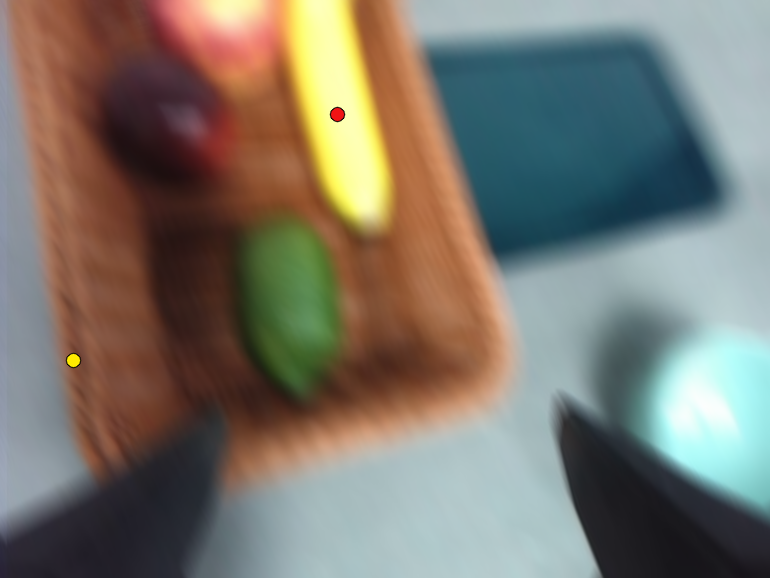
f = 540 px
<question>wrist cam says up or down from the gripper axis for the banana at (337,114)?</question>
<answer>Up.</answer>
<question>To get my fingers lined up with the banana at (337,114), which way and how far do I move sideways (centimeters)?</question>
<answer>Left 3.2 centimetres.</answer>
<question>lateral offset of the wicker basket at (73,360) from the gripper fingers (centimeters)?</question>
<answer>Left 13.0 centimetres.</answer>
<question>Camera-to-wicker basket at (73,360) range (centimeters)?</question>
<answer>Approx. 22.1 centimetres.</answer>
